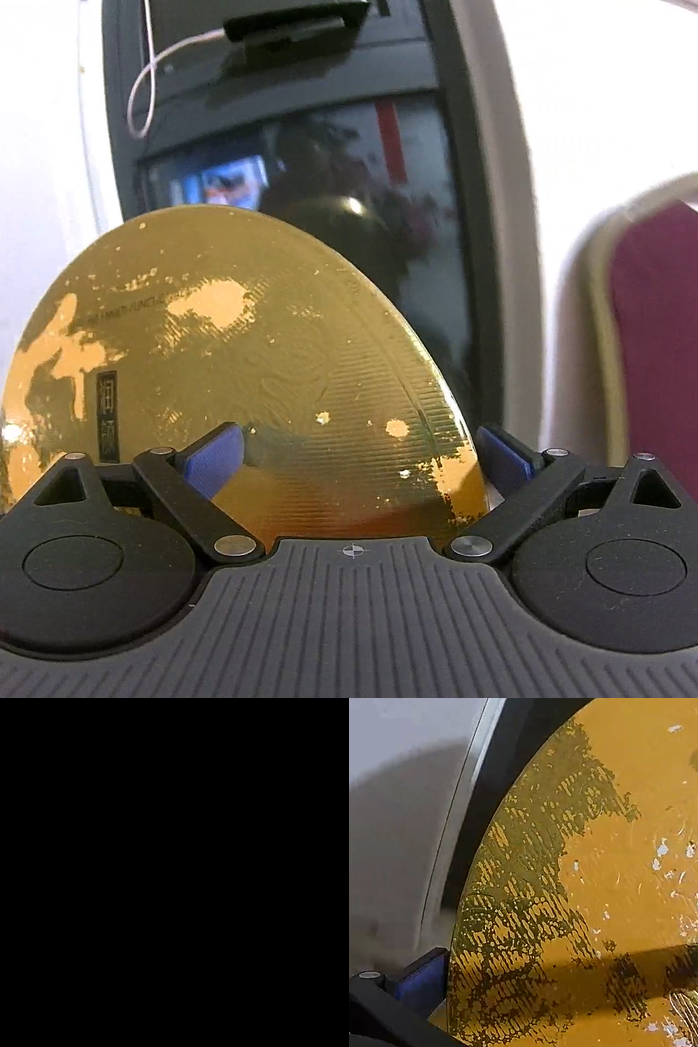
How far off is the spot at pixel (x=598, y=841) from whoever took this picture?
0.137 m
Estimate the distance between the camera and the spot at pixel (x=399, y=928).
0.499 m
Let me know the depth of the spot at pixel (x=661, y=786).
0.138 m
Need depth of the spot at pixel (x=680, y=821) from the camera.
0.138 m
Estimate the distance between the camera and the spot at pixel (x=578, y=746).
0.135 m
What distance is the spot at pixel (x=490, y=917) from the camera at?
0.135 m
Give me the range from the camera to the spot at pixel (x=645, y=770).
0.137 m
